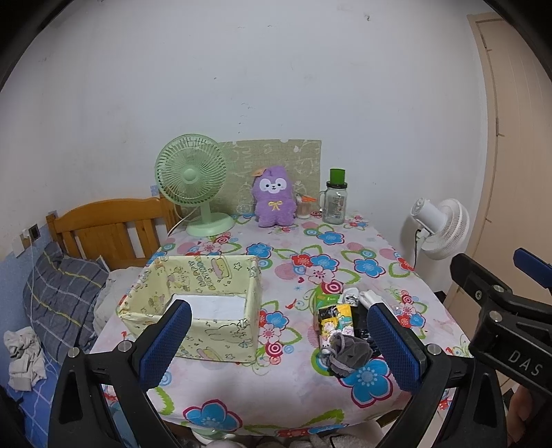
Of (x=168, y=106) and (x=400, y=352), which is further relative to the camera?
(x=168, y=106)

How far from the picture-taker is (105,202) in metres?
0.701

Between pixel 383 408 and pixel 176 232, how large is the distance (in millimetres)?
752

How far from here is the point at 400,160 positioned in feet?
2.498

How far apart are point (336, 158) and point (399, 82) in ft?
1.563

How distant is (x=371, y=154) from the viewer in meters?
0.747

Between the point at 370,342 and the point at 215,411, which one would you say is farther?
the point at 370,342

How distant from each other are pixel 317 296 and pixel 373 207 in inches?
25.32

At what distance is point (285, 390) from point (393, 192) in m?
0.881

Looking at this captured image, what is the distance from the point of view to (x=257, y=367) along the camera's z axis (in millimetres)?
269

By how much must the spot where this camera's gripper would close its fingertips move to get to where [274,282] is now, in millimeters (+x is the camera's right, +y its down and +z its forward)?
(-7, 54, 317)

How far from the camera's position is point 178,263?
360mm

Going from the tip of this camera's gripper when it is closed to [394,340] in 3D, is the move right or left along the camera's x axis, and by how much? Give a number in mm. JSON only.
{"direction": "right", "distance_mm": 51}

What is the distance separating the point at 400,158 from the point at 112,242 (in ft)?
4.497

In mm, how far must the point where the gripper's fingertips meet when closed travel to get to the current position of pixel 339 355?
180

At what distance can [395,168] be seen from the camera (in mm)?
776

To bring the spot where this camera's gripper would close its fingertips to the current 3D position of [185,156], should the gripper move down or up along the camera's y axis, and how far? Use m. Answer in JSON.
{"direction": "up", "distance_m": 0.263}

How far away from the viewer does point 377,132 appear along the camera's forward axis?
706 mm

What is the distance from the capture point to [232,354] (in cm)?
25.7

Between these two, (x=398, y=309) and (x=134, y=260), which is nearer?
(x=398, y=309)

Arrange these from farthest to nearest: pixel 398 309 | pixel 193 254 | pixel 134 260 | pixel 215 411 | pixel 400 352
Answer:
pixel 134 260 → pixel 193 254 → pixel 398 309 → pixel 215 411 → pixel 400 352

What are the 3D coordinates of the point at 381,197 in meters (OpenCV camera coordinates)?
(0.450, -0.187, 0.835)

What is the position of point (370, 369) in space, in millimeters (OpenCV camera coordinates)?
(136, 189, 249)

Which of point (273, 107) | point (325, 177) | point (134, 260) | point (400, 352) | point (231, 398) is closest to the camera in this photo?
point (400, 352)

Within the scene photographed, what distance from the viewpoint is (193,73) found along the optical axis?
0.551 m

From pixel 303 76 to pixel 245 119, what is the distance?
27.3cm

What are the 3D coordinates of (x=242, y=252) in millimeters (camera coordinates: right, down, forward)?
(-96, 31, 564)
